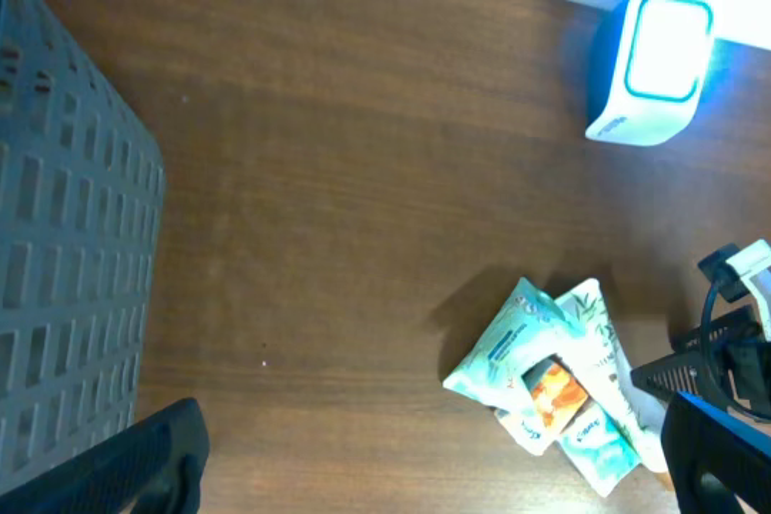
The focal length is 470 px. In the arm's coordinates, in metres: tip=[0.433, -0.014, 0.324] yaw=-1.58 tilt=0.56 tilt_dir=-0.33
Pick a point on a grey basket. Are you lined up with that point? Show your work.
Grey basket: pixel (70, 156)
Spot straight below the gripper: (366, 321)
Error right in the image: about -0.151 m
Error up in the image: about 0.092 m
Image right, in the arm's axes = (cos(yaw), sin(yaw)) = (cos(-1.58), sin(-1.58)) = (-0.009, -1.000)
Image up, in the arm's axes = (-sin(yaw), cos(yaw)) = (1.000, -0.009)
Move = error right * image right + error up * image up = -0.151 * (-0.009, -1.000) + 0.092 * (1.000, -0.009) = (0.093, 0.150) m
Goal = tip + move = (0.433, -0.014) + (0.093, 0.150) = (0.526, 0.136) m
Distance to move = sqrt(0.093^2 + 0.150^2) = 0.176 m
Lined up (within 0.02 m)? 0.176 >= 0.02, so no
